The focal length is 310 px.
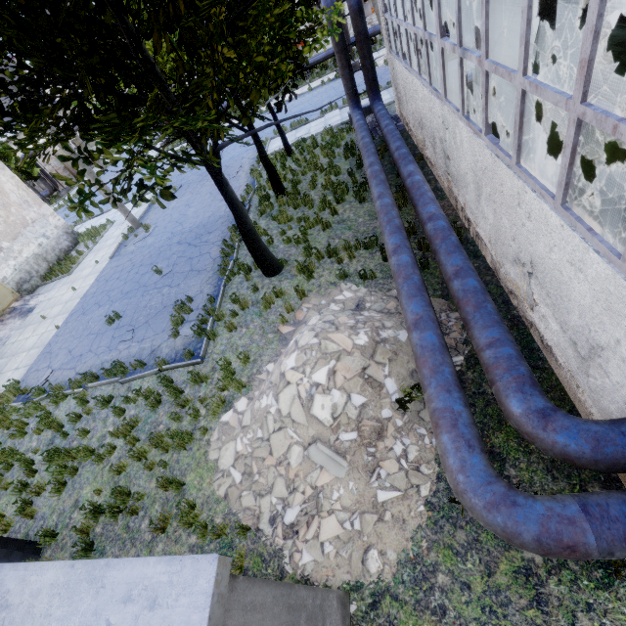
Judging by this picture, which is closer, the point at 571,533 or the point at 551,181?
the point at 571,533

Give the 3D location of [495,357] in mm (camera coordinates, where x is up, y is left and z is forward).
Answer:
(-657, -2691, 4617)

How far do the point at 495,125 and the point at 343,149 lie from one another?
817cm

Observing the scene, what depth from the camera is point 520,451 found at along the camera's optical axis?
4816 mm

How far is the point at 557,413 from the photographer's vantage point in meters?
3.88

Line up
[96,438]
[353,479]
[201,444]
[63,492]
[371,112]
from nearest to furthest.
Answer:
[353,479] → [201,444] → [63,492] → [96,438] → [371,112]

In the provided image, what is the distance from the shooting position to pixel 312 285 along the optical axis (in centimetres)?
937

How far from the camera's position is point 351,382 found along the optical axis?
5770 mm

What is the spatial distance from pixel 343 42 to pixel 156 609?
694 inches

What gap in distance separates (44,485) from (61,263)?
56.8 feet

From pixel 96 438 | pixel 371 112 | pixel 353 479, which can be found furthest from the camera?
pixel 371 112

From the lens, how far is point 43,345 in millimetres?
13508

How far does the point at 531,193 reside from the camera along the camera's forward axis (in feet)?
15.0

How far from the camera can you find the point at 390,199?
8.55 m

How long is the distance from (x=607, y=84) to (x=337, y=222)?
23.9 feet

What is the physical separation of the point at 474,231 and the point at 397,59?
8.97 metres

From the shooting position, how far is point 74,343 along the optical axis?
1255 cm

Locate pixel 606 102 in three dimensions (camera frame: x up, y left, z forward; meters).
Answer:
(3.09, -4.31, 4.59)

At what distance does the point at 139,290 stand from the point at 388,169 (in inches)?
456

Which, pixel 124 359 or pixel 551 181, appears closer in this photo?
pixel 551 181

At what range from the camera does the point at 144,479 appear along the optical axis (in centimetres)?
705

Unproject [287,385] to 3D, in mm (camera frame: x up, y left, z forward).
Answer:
(-1482, 527, 6367)

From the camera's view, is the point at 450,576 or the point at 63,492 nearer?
the point at 450,576
